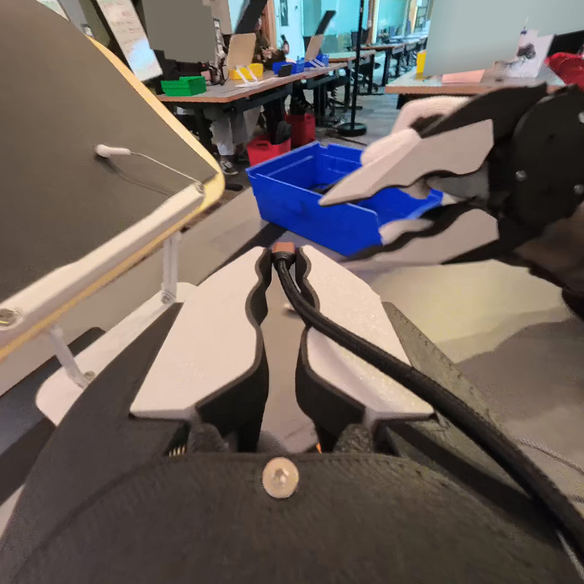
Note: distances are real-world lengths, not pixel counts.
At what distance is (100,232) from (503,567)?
10.78 inches

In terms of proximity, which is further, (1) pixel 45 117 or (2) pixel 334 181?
(2) pixel 334 181

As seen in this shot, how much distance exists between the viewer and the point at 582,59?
5.510 feet

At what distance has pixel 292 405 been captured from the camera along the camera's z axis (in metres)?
0.308

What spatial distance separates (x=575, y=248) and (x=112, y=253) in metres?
0.384

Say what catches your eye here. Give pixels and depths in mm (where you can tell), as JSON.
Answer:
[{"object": "white stand", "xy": [59, 390], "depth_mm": 327}, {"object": "dark board", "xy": [48, 154], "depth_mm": 226}, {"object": "blue bin", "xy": [311, 214], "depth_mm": 480}, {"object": "black braided usb-c cable", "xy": [367, 353]}]

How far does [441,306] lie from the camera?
39.8 centimetres

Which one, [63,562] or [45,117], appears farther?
[45,117]

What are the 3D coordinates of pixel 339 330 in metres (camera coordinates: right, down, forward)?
(0.013, 0.010, 0.080)

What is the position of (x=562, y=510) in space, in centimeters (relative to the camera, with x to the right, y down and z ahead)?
(4.5, 3.6, 5.2)

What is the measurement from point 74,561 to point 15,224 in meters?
0.240

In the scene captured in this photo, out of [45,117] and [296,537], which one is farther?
[45,117]

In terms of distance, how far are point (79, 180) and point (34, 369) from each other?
26.4cm

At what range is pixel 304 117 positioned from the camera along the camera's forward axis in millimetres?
3156

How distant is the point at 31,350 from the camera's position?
0.375 metres

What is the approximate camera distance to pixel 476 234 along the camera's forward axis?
18.6 cm

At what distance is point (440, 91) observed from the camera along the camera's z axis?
139.7cm

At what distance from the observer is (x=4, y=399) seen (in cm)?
32.7
